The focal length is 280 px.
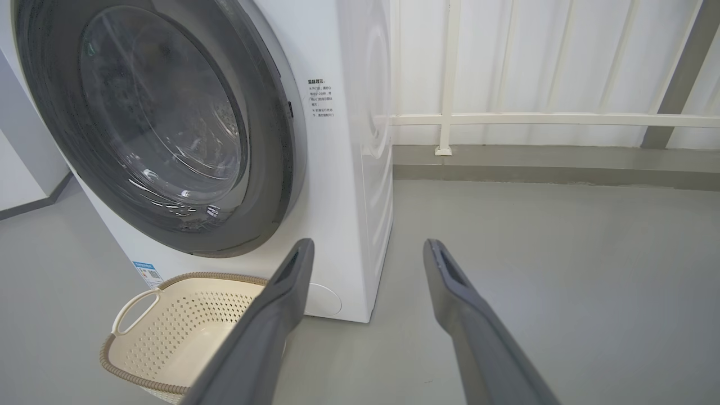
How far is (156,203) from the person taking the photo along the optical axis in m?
0.462

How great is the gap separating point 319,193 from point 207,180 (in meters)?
0.201

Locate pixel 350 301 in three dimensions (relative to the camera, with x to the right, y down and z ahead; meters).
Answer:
(-0.023, 0.193, 0.535)

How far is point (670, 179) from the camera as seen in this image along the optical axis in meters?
0.921

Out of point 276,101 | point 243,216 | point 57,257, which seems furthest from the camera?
point 57,257

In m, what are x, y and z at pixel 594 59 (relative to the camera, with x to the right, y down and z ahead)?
(0.801, -0.495, 0.914)

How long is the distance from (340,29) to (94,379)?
776 mm

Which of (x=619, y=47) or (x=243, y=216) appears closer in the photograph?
(x=243, y=216)

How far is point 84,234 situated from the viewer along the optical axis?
952mm

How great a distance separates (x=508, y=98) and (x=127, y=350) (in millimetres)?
1309

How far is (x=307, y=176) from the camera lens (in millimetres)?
419

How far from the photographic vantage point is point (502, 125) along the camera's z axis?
3.701 ft

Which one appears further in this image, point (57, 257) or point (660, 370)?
point (57, 257)

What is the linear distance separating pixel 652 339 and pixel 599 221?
1.387 ft

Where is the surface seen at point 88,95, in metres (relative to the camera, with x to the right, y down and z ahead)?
(-0.435, -0.171, 0.412)

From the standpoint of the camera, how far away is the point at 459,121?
1.083 m

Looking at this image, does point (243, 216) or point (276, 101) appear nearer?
point (276, 101)

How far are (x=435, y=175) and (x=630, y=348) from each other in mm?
758

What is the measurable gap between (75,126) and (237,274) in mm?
376

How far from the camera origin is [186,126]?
43.6cm

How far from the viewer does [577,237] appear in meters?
0.760

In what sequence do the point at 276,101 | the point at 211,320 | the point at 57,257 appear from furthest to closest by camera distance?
1. the point at 57,257
2. the point at 211,320
3. the point at 276,101

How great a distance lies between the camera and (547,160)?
1039mm
